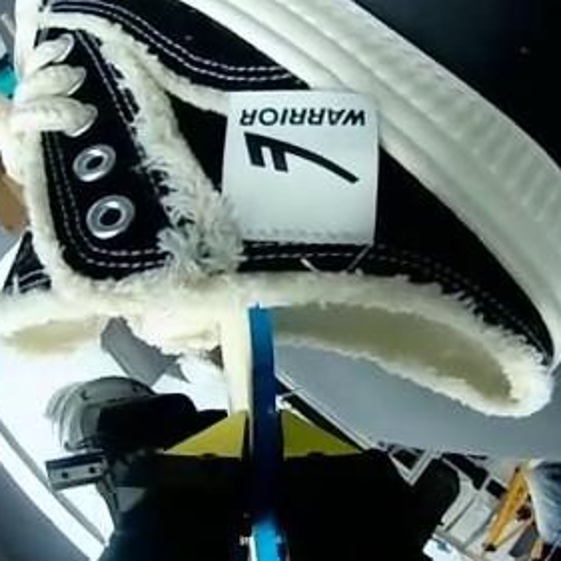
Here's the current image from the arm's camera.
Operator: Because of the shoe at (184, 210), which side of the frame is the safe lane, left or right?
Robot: Right.
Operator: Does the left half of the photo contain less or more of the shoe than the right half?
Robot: More.
